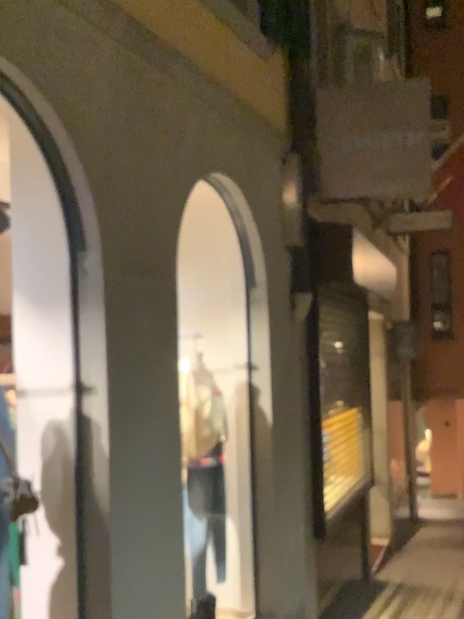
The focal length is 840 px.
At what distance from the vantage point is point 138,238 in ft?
11.8

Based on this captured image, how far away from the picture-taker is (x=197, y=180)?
4431 mm

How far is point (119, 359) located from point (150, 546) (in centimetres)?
82

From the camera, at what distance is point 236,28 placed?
197 inches

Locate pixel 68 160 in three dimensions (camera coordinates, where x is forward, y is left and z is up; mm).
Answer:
(3314, 626, 569)

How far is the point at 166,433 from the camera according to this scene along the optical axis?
12.0 ft

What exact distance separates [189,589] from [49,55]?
2.52 m

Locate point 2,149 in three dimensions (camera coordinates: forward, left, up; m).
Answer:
(3.87, 1.02, 0.71)

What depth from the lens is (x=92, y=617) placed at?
3299 millimetres

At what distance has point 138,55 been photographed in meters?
3.76

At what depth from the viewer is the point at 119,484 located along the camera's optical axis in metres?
3.37

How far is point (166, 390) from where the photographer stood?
365 cm

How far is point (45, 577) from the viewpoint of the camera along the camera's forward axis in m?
3.40

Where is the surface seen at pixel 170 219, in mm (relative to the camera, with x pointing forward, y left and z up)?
(3935, 284, 414)
